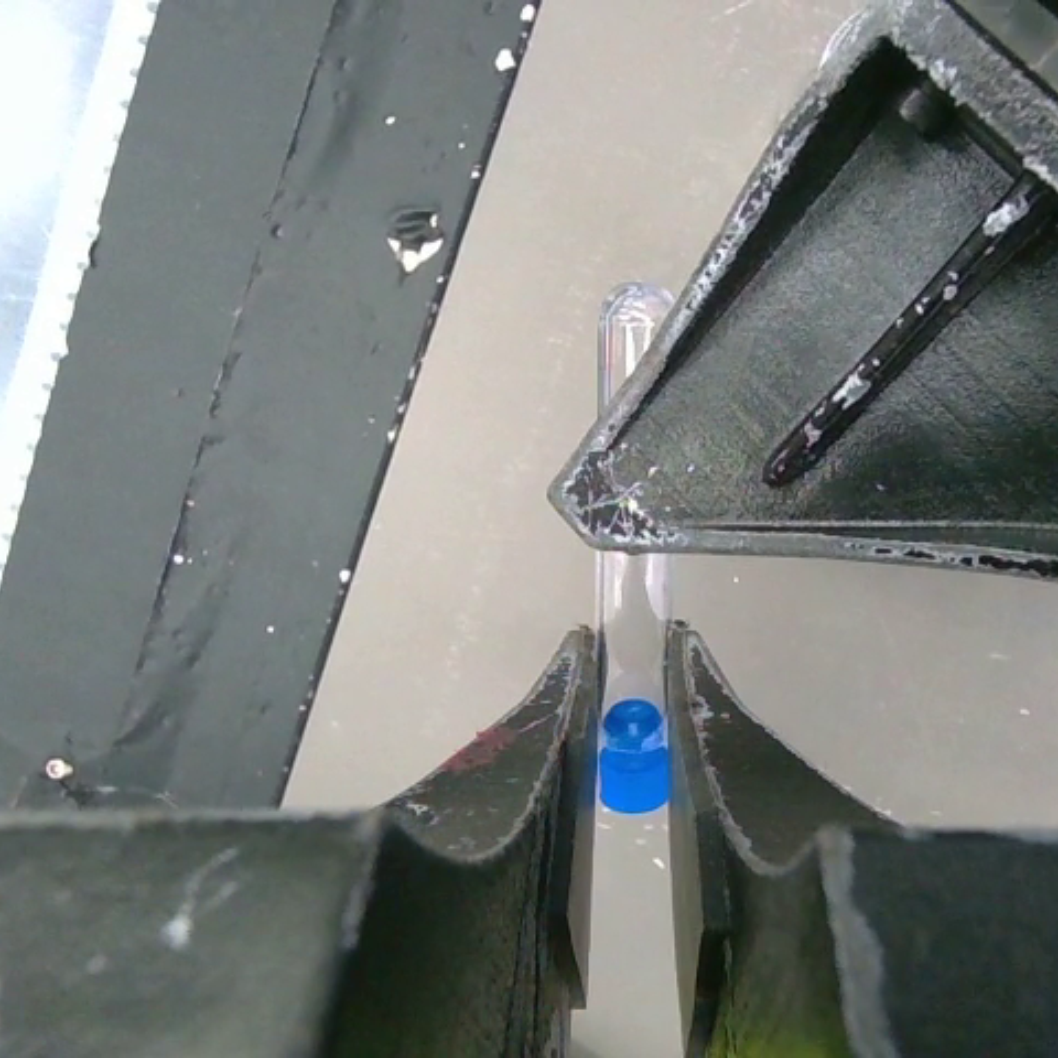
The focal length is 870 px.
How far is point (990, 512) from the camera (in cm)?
10.1
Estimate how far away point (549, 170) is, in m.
0.295
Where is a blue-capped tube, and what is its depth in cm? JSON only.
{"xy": [631, 583], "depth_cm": 13.8}
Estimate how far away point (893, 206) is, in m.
0.096
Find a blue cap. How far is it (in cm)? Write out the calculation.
Pixel: (631, 728)
Endpoints: (634, 699), (634, 812)
Span in pixels = 812 − 699 = 113 px
Actual span ≈ 1.9 cm
Depth = focal length × actual span ÷ span in pixels = 870 × 1.9 ÷ 113 = 14.6 cm
